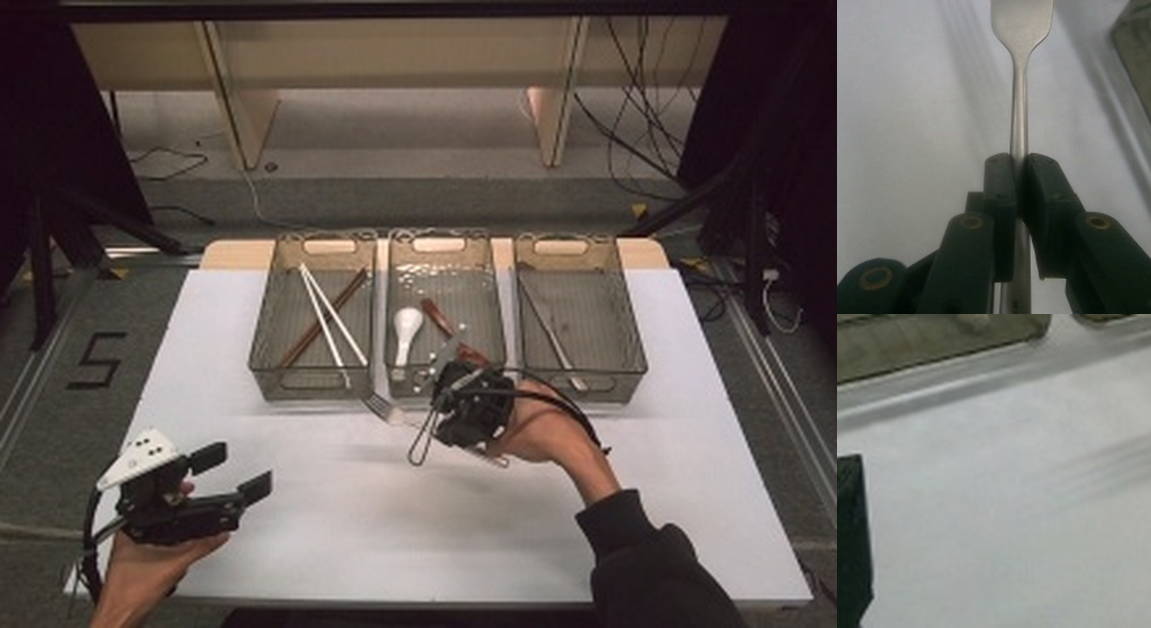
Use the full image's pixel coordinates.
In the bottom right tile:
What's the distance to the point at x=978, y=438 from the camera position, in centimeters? 24.5 cm
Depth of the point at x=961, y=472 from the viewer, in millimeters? 231 mm
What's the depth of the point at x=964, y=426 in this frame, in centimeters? 24.7 cm
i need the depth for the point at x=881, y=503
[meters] 0.217 m
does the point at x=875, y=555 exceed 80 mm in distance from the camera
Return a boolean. true
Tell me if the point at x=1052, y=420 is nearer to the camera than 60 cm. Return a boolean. true
